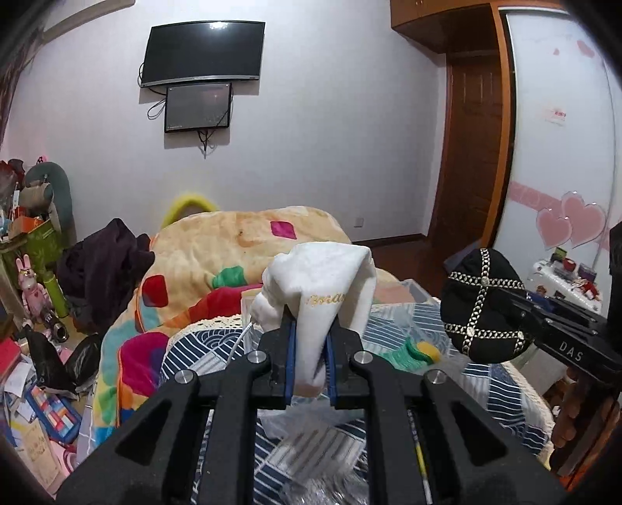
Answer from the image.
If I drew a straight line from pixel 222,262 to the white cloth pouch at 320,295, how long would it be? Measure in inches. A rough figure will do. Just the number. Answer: 23
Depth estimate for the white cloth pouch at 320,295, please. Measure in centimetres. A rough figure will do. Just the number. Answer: 10
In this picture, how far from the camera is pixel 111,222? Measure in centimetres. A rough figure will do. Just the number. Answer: 59
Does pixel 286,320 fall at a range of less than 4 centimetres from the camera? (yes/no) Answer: no
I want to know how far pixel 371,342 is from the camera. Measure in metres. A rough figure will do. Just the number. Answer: 0.32
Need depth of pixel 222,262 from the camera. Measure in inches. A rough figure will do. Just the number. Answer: 25
